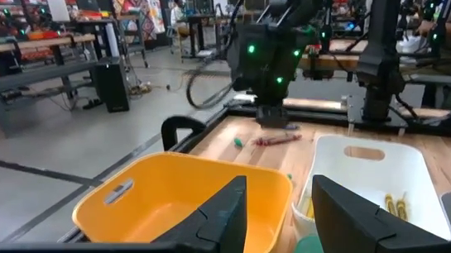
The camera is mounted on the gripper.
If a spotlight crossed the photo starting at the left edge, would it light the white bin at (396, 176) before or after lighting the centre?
after
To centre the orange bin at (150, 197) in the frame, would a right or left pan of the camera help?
left
